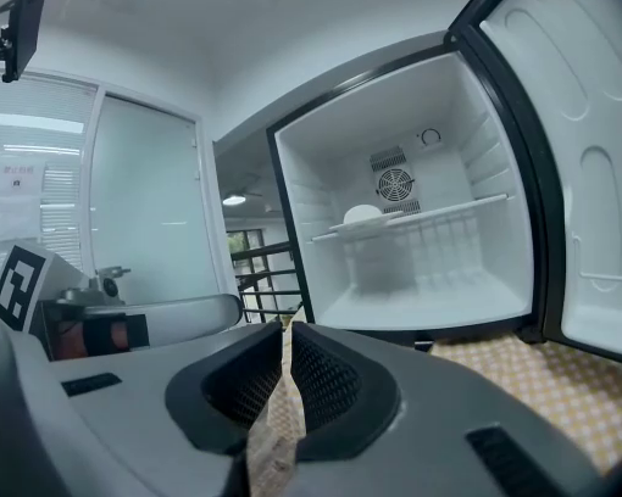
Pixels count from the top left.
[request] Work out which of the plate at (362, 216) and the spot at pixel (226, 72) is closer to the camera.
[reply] It's the plate at (362, 216).
